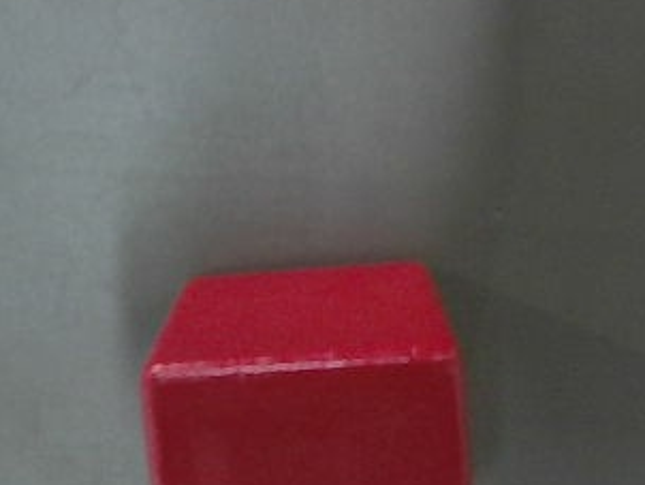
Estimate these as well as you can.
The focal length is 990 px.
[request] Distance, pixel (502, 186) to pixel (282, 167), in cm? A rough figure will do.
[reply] ~4cm
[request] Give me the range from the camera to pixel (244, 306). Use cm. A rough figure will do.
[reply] ~17cm
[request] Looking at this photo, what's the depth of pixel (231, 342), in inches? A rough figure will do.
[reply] ~6in
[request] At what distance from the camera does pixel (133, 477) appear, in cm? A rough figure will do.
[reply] ~20cm
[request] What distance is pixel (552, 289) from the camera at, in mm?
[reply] ~193mm
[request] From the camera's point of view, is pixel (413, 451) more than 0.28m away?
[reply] No
